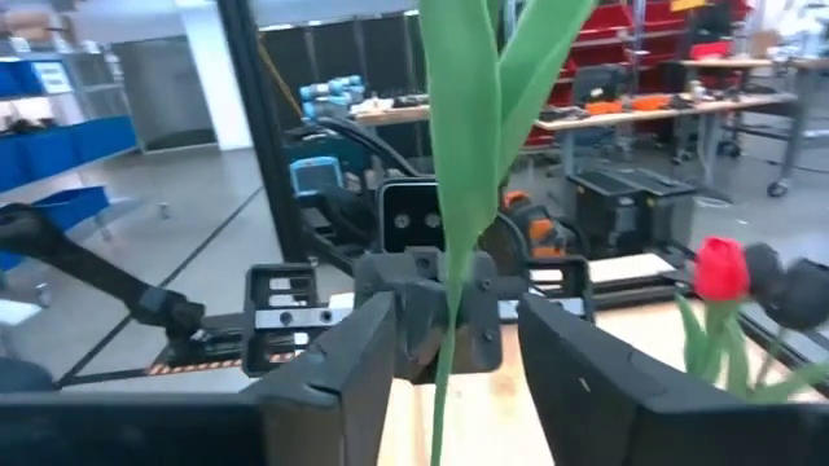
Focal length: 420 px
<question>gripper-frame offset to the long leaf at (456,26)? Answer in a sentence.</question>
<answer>Shift 0.1 cm to the left, 6.8 cm up and 1.7 cm forward.</answer>
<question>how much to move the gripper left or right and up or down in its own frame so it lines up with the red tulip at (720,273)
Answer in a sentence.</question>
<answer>To line the gripper up with the red tulip at (720,273) in its own frame, it should move 20.6 cm to the right and 7.4 cm down.</answer>
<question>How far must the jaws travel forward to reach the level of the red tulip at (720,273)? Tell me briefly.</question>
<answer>The red tulip at (720,273): 17.3 cm.</answer>
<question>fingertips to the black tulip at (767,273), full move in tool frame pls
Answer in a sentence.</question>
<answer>The TCP reaches the black tulip at (767,273) after a tool-frame translation of 23.1 cm to the right, 7.0 cm down and 16.4 cm forward.</answer>
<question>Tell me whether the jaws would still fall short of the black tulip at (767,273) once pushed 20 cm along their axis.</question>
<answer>No.</answer>
